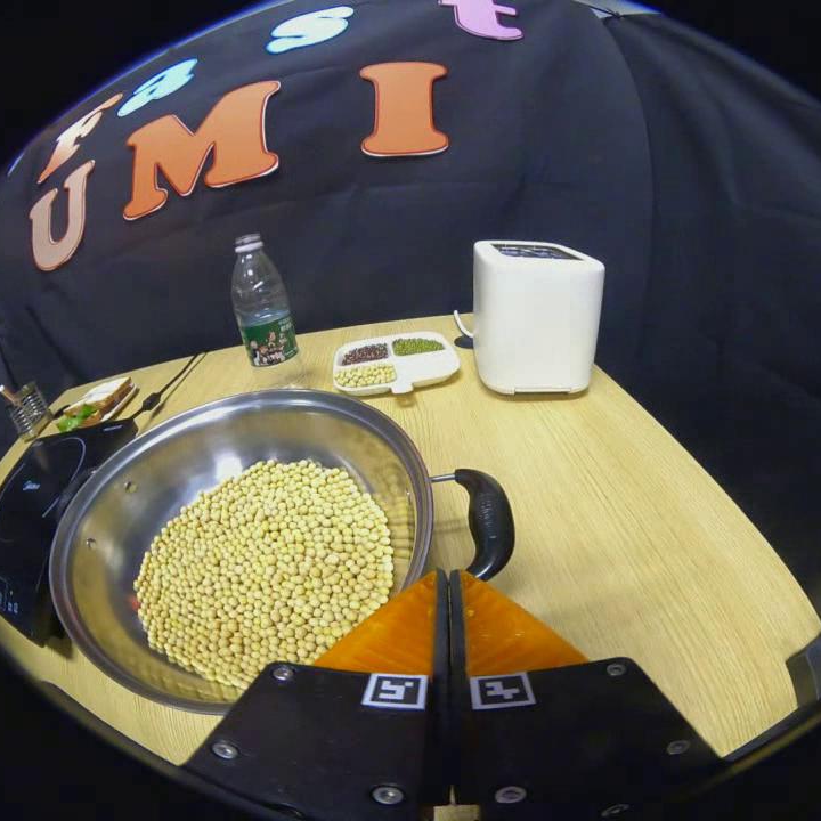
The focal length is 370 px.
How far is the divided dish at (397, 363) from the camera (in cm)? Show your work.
Physical size ≈ 15.7 cm
Edge pixels: (331, 371), (458, 358)
Size in pixels = √((458 - 331)² + (371 - 358)²) = 128 px
Distance from the camera = focal length · physical size / size in pixels = 370 · 15.7 / 128 = 45.4 cm
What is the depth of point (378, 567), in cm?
20.2
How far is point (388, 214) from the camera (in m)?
0.571
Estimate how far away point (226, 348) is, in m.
0.659
